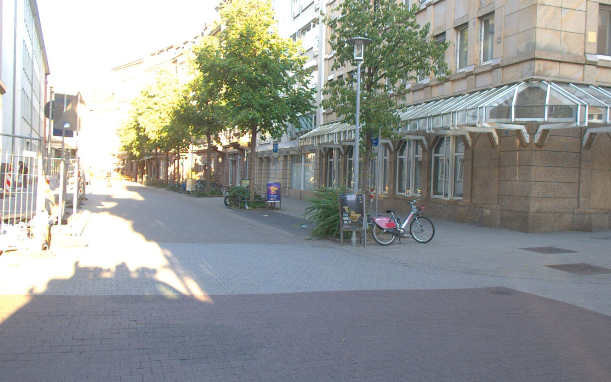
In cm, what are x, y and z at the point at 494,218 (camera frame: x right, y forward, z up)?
(601, 1817, -85)

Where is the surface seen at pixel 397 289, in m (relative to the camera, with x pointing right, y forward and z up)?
(1.34, 8.30, -1.37)

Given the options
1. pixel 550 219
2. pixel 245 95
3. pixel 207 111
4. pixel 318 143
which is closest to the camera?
pixel 550 219

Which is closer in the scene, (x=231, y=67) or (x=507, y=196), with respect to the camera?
(x=507, y=196)

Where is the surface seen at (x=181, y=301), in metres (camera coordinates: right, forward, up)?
(-1.54, 7.10, -1.31)

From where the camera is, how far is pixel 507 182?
17996mm

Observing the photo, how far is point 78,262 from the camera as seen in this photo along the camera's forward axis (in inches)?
379

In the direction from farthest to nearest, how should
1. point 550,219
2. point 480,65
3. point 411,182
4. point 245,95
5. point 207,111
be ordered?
point 207,111, point 245,95, point 411,182, point 480,65, point 550,219

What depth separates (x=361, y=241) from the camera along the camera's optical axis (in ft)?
48.6

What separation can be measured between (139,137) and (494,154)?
183 feet

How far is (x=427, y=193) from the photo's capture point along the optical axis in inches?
885

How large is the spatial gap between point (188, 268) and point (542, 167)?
11.7 m

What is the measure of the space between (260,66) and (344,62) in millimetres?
13488

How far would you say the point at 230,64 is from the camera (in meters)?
28.4

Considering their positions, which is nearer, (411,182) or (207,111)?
(411,182)

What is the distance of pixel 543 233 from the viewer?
53.5 feet

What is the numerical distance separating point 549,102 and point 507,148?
253 centimetres

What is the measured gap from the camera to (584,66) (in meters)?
17.4

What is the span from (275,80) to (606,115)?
1585cm

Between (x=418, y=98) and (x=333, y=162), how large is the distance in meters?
9.82

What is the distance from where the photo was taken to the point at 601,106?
621 inches

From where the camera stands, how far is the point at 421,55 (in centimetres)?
1516

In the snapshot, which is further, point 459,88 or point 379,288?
point 459,88
